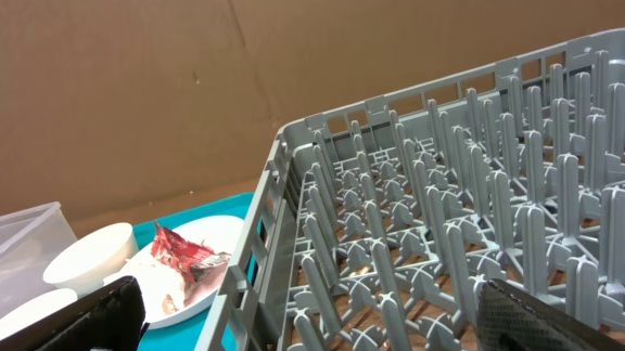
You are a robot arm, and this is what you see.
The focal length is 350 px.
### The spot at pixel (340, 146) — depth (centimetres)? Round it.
approximately 55 centimeters

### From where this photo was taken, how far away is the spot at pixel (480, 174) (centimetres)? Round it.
approximately 35 centimeters

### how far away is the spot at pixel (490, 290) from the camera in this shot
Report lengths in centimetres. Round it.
approximately 9 centimeters

